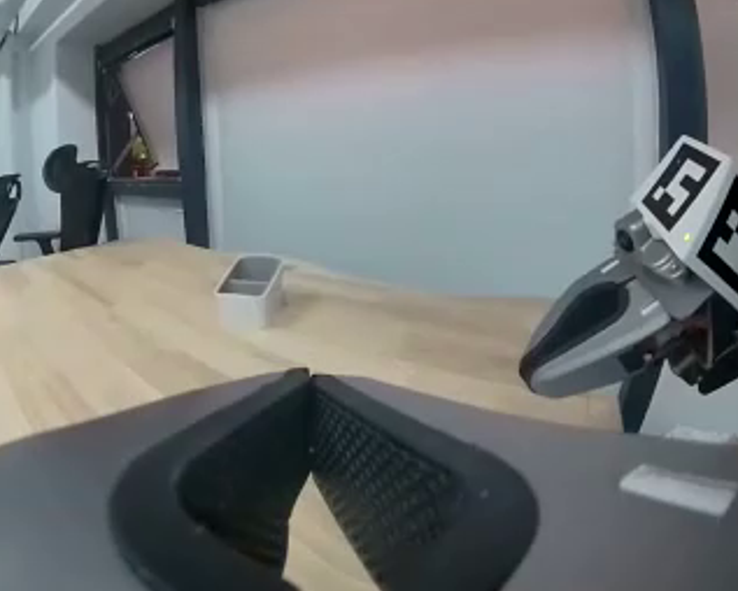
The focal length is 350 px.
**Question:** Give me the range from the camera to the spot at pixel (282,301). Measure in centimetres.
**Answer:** 68.3 cm

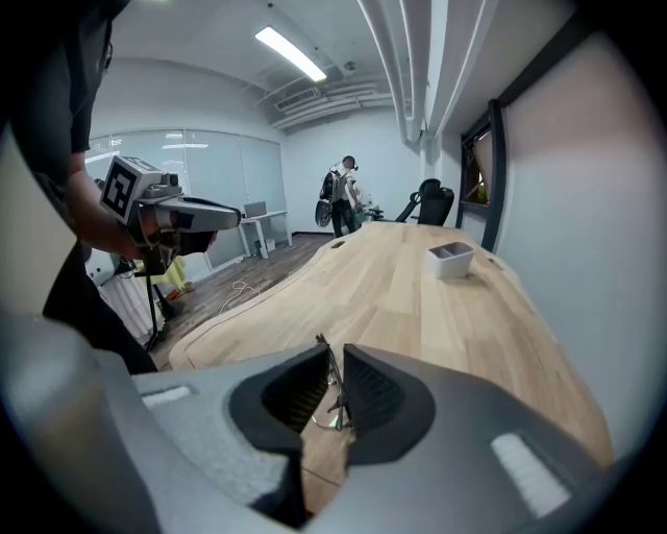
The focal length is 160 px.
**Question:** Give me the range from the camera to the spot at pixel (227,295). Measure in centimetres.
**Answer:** 178.9 cm

